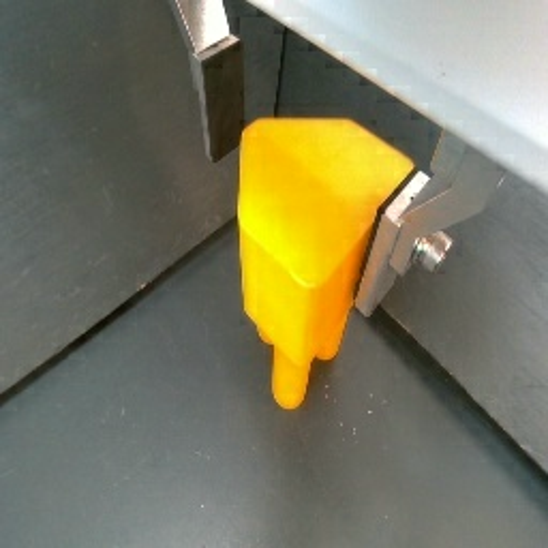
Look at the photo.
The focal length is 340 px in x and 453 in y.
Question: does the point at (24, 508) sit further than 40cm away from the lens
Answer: no

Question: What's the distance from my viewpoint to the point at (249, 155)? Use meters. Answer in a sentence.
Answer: In camera coordinates, the point at (249, 155) has a depth of 0.125m.

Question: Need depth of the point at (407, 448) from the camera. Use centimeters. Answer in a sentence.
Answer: In this image, the depth of the point at (407, 448) is roughly 17.5cm.

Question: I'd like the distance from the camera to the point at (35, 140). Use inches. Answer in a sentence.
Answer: The distance between the lens and the point at (35, 140) is 7.0in.

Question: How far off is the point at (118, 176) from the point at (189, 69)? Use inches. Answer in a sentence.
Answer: The segment joining the point at (189, 69) and the point at (118, 176) has a length of 2.8in.

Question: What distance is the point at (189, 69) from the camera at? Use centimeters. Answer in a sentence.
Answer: The point at (189, 69) has a depth from the camera of 21.7cm.

